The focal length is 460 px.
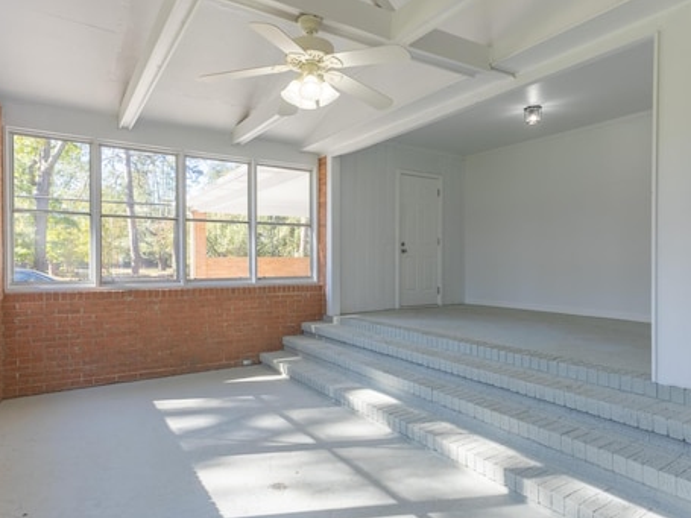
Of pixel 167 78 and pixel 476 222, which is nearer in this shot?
pixel 167 78

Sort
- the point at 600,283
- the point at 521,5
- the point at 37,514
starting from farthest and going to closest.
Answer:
the point at 600,283, the point at 521,5, the point at 37,514

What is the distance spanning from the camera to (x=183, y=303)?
551 centimetres

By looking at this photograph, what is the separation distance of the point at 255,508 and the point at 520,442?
1.80m

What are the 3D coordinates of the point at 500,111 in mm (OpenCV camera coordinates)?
(1831, -1749, 5524)

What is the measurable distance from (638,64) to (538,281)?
3.49 metres

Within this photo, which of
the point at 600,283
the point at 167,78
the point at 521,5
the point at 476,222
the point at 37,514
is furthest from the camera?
the point at 476,222

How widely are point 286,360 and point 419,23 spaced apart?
3996mm

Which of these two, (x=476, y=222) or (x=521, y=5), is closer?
(x=521, y=5)

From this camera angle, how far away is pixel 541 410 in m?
3.36

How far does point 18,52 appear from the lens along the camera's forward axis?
3832 millimetres

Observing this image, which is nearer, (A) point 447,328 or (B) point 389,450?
(B) point 389,450

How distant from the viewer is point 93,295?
4.95 metres

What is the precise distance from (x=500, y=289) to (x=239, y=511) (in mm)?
5881

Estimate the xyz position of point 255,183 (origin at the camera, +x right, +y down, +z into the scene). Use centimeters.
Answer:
(-121, -102, 612)

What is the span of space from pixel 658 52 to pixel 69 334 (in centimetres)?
570

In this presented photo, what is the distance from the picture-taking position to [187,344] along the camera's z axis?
18.1ft

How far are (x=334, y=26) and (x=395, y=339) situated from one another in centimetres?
342

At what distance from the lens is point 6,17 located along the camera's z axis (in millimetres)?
3494

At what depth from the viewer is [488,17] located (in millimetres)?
3618

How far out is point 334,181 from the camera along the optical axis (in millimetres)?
6425

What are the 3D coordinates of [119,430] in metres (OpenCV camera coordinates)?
(-1.89, 1.43, 3.74)

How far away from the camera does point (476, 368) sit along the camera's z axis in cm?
394
